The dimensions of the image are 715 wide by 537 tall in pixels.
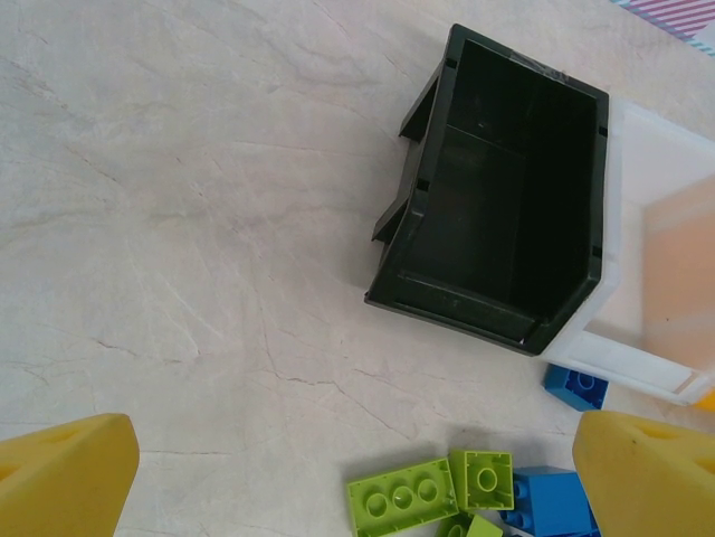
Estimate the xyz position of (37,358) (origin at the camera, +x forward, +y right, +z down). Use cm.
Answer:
(23.4, -16.9, 4.8)

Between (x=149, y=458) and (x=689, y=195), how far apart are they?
429 mm

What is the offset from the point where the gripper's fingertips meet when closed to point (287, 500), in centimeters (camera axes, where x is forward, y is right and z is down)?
(15.3, -3.7, 9.5)

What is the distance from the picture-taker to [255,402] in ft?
0.841

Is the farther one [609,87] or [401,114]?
[609,87]

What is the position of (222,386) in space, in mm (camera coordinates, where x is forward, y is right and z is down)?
(254, -74, 68)

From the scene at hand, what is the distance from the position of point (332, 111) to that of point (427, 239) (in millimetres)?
120

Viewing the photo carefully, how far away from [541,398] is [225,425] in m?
0.213

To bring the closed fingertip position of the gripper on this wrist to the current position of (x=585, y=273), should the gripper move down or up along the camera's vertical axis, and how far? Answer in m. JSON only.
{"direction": "up", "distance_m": 0.033}

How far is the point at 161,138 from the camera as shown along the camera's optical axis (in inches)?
11.31

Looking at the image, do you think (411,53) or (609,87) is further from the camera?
(609,87)

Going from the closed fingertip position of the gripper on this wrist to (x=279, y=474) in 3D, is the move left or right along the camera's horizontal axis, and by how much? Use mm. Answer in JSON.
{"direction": "left", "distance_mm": 41}

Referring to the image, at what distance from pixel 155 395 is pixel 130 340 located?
34 millimetres

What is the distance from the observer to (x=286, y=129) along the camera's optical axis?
1.029ft

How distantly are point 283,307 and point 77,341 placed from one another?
0.116m

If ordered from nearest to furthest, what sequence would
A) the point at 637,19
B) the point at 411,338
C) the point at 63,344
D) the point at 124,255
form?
the point at 63,344, the point at 124,255, the point at 411,338, the point at 637,19

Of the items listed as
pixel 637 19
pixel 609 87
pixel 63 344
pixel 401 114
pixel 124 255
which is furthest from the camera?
pixel 637 19

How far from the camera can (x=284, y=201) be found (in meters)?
0.297

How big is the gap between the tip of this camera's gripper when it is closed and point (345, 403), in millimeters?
183

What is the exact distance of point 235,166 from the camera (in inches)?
11.63

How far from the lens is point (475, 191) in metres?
0.338

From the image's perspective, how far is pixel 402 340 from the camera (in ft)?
0.956

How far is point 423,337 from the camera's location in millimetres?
296

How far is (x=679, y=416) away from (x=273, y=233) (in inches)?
13.21

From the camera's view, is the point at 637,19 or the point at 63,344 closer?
the point at 63,344

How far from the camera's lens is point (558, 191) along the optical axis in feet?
1.025

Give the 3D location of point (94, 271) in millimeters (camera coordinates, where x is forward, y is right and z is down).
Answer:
(253, -149, 1)
